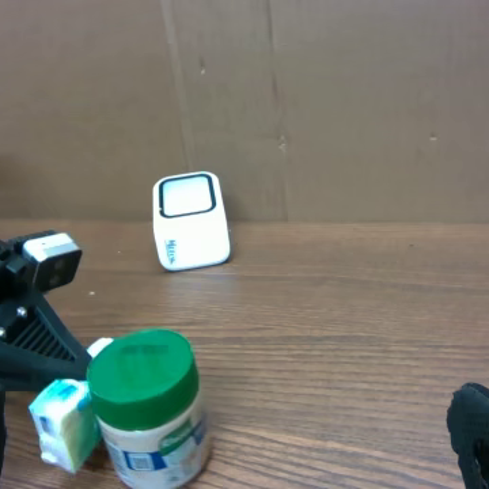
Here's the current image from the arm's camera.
Right now, the container at (143, 374) is 7.1 inches from the gripper tips.
